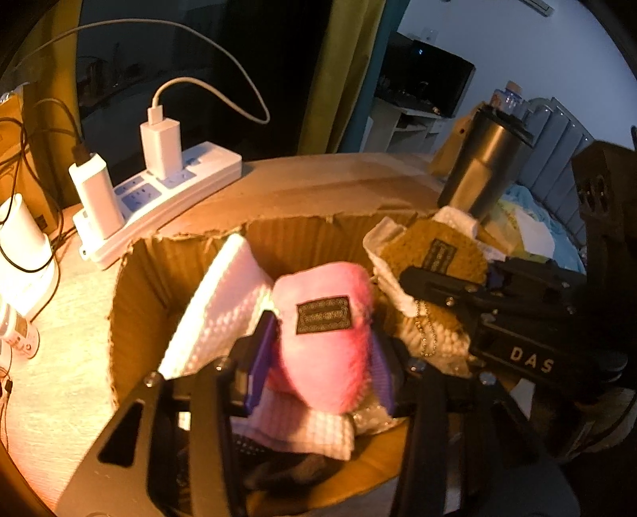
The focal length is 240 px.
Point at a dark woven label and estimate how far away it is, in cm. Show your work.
Position in the image: (323, 315)
Edge pixels: (297, 317), (351, 312)
Span in the image = sqrt((351 - 297)^2 + (317 - 312)^2) = 54 px
Physical span ≈ 2.3 cm
Depth = focal length * physical span / span in the image = 240 * 2.3 / 54 = 10.2 cm
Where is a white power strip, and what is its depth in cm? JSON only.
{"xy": [159, 195], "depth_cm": 18.2}
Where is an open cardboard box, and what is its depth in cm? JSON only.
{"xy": [135, 286], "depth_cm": 9.7}
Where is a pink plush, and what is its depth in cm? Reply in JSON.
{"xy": [323, 350], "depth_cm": 9.6}
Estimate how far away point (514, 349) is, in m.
0.064
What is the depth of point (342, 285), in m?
0.110
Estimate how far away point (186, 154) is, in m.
0.232
